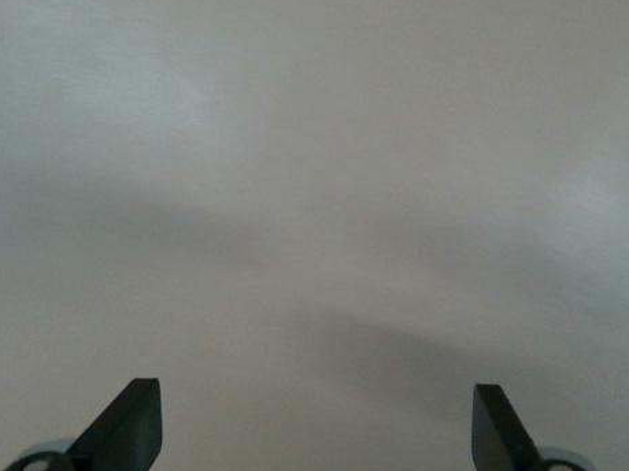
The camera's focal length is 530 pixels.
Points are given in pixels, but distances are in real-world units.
I want to know how far the point at (544, 289) is from the point at (207, 466). Round it. About 23 cm.
Where along the depth axis is the point at (207, 466), counting from the camera? Round it. About 33 cm from the camera.
What's the depth of the point at (544, 289) in this frame? Round it. Looks like 31 cm.
For this image, determine the depth of the point at (499, 289). Round it. It's roughly 31 cm from the lens.
From the camera, how far is the point at (170, 286)? Round it. Maybe 32 cm.
